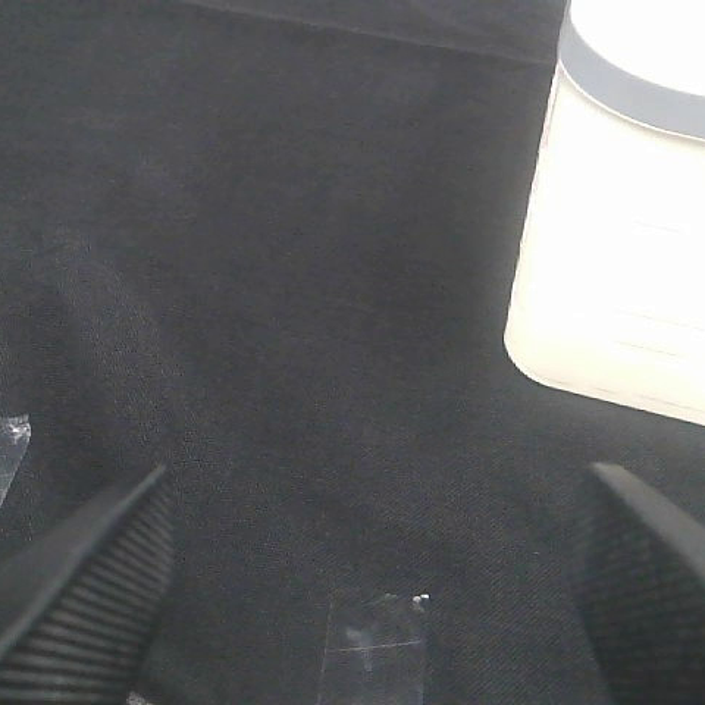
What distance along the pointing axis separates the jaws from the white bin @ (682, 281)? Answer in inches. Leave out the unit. 8.2
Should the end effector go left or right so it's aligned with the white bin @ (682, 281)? right
